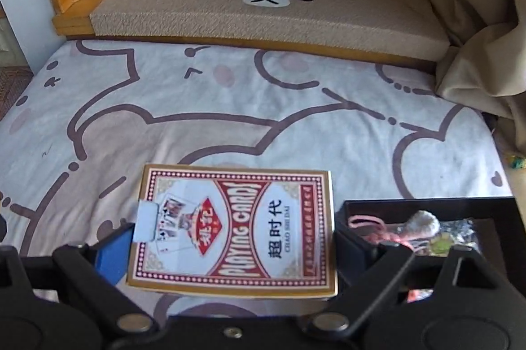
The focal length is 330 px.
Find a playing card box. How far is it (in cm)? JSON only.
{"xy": [235, 231], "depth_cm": 11.7}
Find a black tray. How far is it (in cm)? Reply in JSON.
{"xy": [431, 206], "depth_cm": 25.2}
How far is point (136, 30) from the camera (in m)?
0.474
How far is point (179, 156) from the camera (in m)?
0.361
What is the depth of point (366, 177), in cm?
34.0
